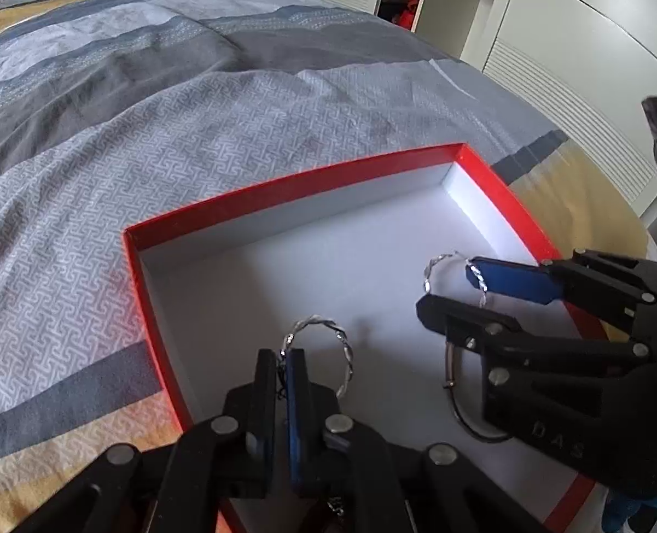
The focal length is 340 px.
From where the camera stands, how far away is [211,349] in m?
0.13

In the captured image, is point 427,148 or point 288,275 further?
point 427,148

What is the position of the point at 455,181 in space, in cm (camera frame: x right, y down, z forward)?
(8.9, -5.8, 21.6)

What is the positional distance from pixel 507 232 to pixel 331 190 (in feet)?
0.39

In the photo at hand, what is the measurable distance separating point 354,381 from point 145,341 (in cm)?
9.1

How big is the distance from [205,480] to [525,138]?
0.41m

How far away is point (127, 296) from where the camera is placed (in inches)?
5.18

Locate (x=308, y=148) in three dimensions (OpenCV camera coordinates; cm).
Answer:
(-1.2, -7.8, 21.3)

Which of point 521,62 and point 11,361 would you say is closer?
point 11,361

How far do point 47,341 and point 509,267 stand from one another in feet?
0.75

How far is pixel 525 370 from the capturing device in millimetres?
99

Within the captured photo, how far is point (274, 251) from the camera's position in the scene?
0.16 meters

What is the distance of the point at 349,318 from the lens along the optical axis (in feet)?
0.51

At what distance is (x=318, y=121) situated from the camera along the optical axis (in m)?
0.23

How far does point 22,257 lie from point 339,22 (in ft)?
1.73

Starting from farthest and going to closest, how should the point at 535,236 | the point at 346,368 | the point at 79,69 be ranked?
the point at 79,69 > the point at 535,236 > the point at 346,368

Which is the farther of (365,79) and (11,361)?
(365,79)

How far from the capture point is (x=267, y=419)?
0.08m

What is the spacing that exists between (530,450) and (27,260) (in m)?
0.29

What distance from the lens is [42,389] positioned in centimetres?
9.6

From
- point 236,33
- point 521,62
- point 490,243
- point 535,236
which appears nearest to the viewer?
point 535,236

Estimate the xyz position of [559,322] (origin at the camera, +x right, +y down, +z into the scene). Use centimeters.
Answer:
(15.5, 3.5, 18.3)

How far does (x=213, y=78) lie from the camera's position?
0.23m
